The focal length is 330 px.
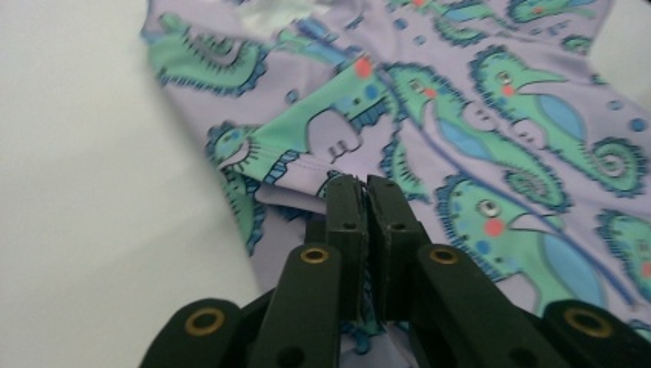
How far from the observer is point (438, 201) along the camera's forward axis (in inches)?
6.13

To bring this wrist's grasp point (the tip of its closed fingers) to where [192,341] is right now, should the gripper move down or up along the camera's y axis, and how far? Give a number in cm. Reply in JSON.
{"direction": "down", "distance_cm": 1.8}

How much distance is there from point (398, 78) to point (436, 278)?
144 mm

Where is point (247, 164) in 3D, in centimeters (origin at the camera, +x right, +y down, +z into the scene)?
(-2.8, -0.7, 11.9)

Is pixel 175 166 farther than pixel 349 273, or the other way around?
pixel 175 166

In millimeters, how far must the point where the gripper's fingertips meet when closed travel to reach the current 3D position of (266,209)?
34

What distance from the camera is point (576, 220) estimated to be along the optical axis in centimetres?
16.0

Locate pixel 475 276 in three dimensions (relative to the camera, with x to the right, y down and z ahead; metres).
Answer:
(0.030, 0.018, 0.066)

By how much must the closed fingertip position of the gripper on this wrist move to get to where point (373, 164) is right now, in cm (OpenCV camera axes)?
(1.3, -1.7, 4.3)

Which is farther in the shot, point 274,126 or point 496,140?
point 496,140

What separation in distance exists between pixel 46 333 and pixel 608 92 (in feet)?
1.01

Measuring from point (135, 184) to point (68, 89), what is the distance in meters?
0.07

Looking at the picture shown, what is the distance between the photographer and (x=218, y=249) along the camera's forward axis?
0.13m

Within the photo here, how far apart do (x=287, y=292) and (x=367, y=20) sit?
0.20m

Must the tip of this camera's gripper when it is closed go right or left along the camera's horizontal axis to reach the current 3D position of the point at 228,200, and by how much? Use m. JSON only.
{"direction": "left", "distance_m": 0.051}

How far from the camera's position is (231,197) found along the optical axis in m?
0.14

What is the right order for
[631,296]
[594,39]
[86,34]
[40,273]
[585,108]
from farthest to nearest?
[594,39], [585,108], [86,34], [631,296], [40,273]

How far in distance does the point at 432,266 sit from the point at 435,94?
0.475 ft

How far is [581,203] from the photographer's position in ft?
0.56

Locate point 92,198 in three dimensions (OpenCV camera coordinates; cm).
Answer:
(-9.5, 0.6, 13.4)

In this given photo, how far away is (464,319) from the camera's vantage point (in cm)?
5.5

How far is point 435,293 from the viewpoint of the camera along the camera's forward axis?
6.3cm

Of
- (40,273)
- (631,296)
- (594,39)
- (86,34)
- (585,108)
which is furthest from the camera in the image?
(594,39)

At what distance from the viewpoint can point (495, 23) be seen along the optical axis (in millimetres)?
246

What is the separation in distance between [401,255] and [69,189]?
0.14 m

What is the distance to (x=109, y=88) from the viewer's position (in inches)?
6.43

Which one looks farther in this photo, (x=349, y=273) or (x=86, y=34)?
(x=86, y=34)
